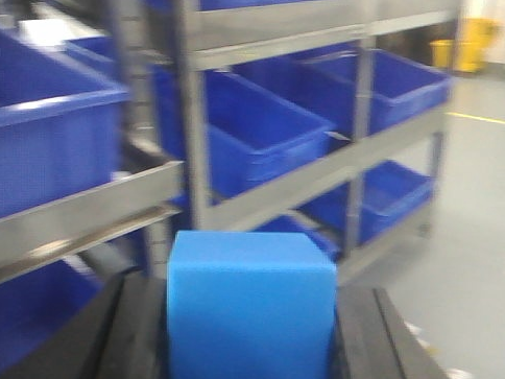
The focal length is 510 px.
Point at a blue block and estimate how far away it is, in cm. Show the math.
Position in the image: (249, 325)
Edge pixels: (167, 327), (333, 327)
Apparent size = 333 − 167 = 166 px
Physical size ≈ 3.2 cm
Depth = focal length × physical size ÷ apparent size = 510 × 3.2 ÷ 166 = 9.8 cm
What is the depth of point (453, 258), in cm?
208.5
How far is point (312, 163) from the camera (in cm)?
144.3
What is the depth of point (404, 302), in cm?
184.6
